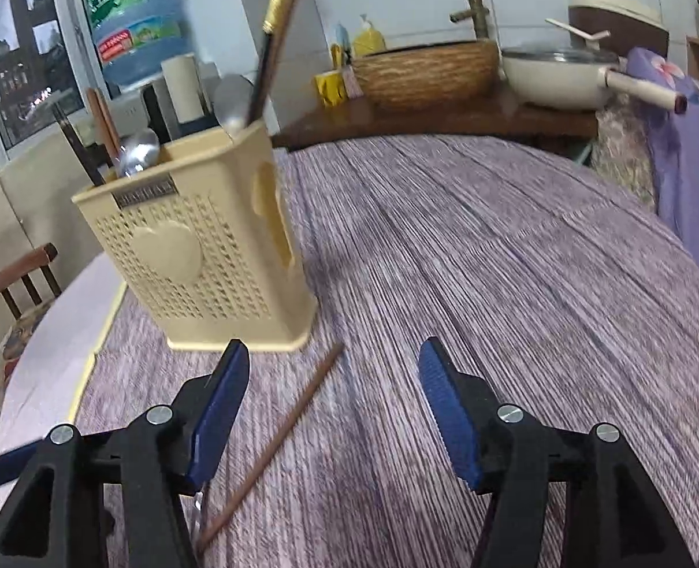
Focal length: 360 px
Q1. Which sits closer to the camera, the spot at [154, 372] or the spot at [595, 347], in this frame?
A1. The spot at [595, 347].

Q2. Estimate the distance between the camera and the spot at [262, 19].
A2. ~75.4 centimetres.

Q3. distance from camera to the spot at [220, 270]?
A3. ~21.6 centimetres.

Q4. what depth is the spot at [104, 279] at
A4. ~41.5 centimetres.

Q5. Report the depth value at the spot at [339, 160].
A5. ~55.9 centimetres.

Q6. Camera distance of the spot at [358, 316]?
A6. ~27.4 centimetres.

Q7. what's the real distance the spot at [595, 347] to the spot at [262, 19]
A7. ~102.9 centimetres.

